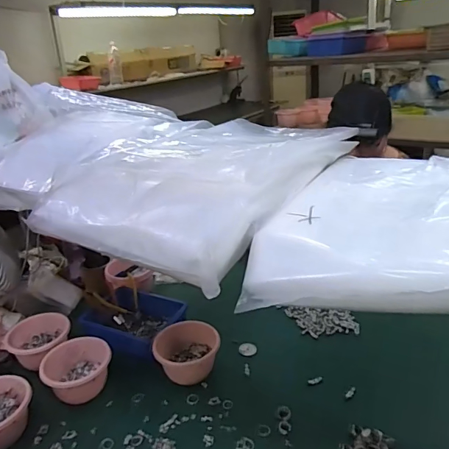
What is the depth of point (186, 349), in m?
0.920
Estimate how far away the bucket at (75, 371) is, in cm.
94.5
